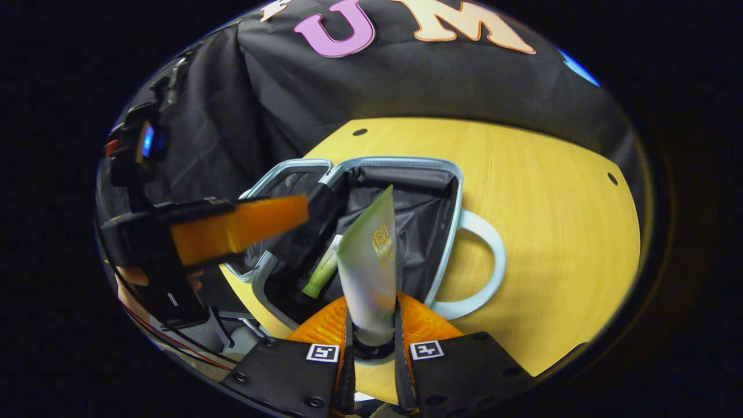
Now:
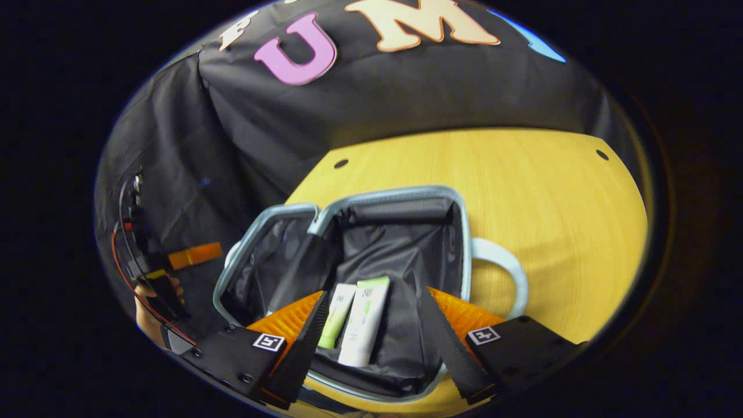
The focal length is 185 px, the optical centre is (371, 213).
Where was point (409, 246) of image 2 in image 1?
[407, 210]
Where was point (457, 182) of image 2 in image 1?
[464, 165]
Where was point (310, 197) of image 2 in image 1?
[325, 156]
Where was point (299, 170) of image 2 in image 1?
[319, 135]
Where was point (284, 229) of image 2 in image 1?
[296, 180]
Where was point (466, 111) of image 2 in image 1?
[487, 106]
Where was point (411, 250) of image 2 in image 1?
[408, 213]
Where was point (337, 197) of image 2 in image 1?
[351, 157]
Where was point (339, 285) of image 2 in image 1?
[337, 236]
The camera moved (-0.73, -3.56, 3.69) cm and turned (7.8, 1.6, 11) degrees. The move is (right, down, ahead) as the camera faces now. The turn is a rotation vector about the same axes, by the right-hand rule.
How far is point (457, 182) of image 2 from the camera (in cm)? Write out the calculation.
Same point in image 1: (464, 165)
Lens distortion: too large to triangulate
Depth ≈ 35.5 cm
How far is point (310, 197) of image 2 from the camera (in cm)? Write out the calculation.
Same point in image 1: (325, 156)
Lens distortion: too large to triangulate
Depth ≈ 57.8 cm
